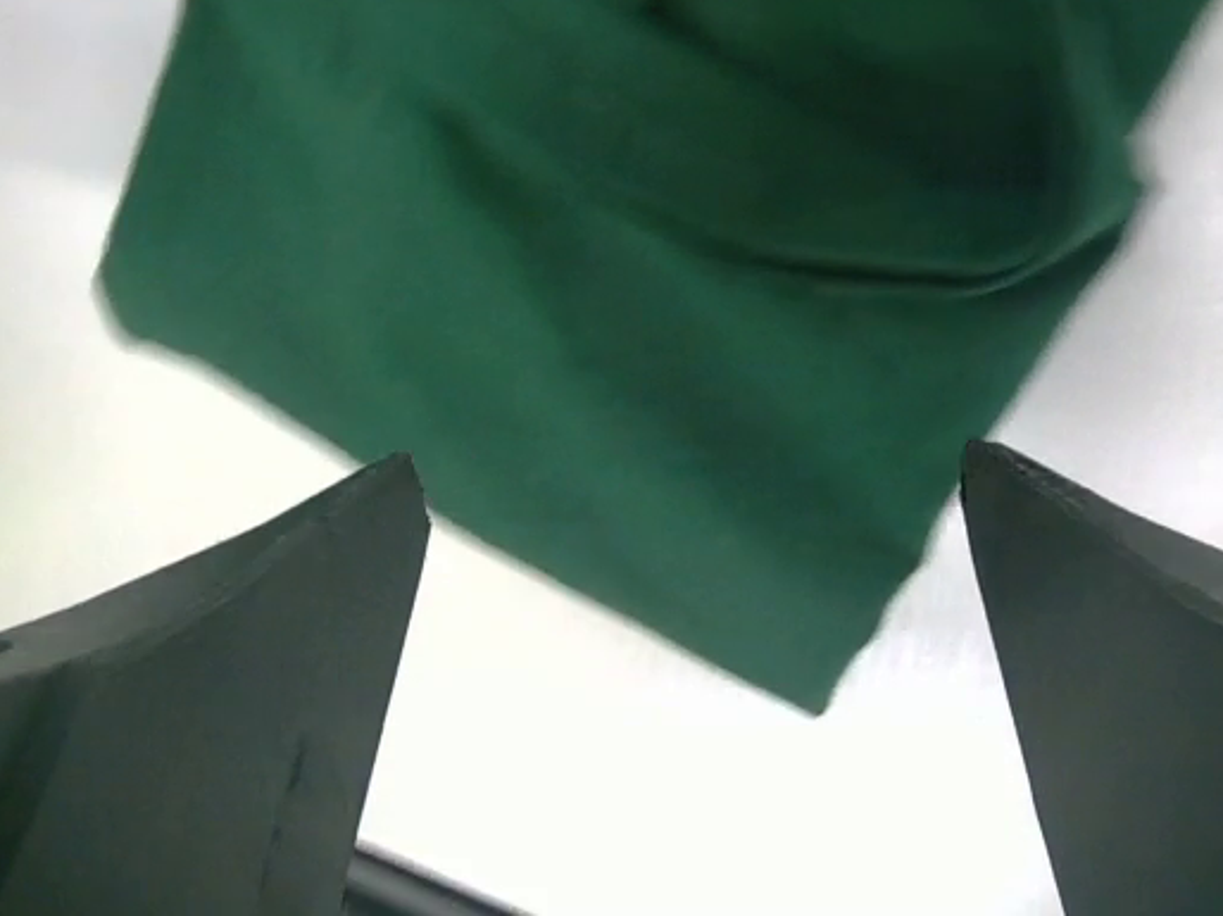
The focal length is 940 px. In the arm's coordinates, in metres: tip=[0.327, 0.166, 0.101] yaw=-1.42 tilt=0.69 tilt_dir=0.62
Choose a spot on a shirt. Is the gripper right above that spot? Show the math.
Shirt: pixel (629, 203)
Going straight down, the gripper lands at: (831, 325)
Error right in the picture ≈ -0.050 m
Error up in the picture ≈ 0.029 m
Picture right, in the arm's axes = (cos(yaw), sin(yaw)) = (cos(-1.42), sin(-1.42)) = (0.150, -0.989)
Picture up, in the arm's axes = (-sin(yaw), cos(yaw)) = (0.989, 0.150)
Move = error right × picture right + error up × picture up = -0.050 × (0.150, -0.989) + 0.029 × (0.989, 0.150) = (0.021, 0.054) m
Target = tip + move = (0.327, 0.166) + (0.021, 0.054) = (0.348, 0.220) m
Distance to move = √(0.021² + 0.054²) = 0.058 m
Lined up (within 0.02 m)? 0.058 ≥ 0.02, so no
